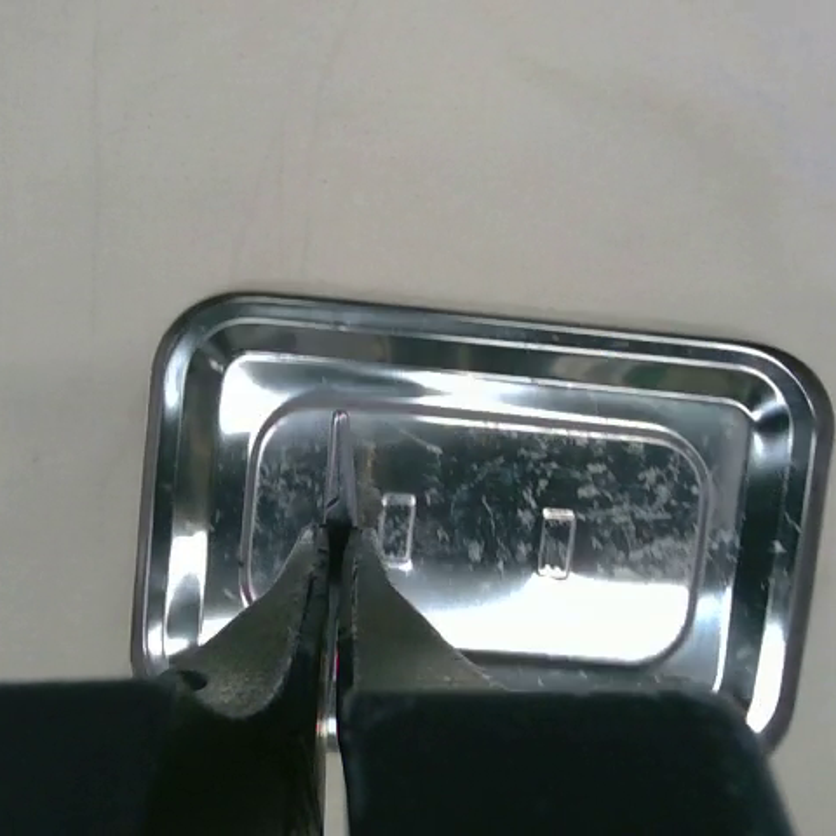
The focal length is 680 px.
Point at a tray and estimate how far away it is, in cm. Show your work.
Pixel: (589, 500)
Endpoints: (146, 477), (814, 549)
Apparent size = √((814 - 146)² + (549 - 477)²) = 672 px
True size ≈ 24.8 cm
Depth = focal length × true size / apparent size = 680 × 24.8 / 672 = 25.1 cm
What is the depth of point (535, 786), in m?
0.03
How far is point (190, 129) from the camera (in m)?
0.24
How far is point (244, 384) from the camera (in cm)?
24.7
